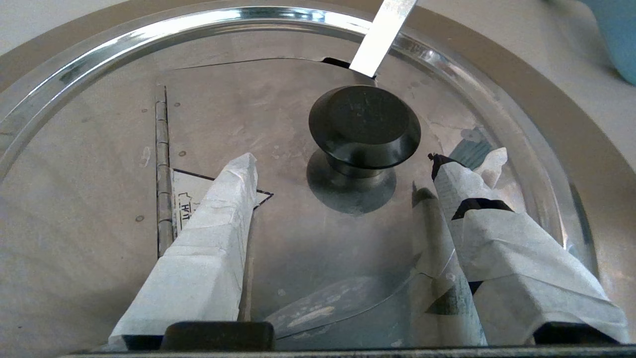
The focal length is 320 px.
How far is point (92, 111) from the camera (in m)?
0.147
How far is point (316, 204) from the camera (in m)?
0.127
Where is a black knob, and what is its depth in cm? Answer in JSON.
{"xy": [364, 125], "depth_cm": 11.9}
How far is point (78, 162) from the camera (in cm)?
13.2
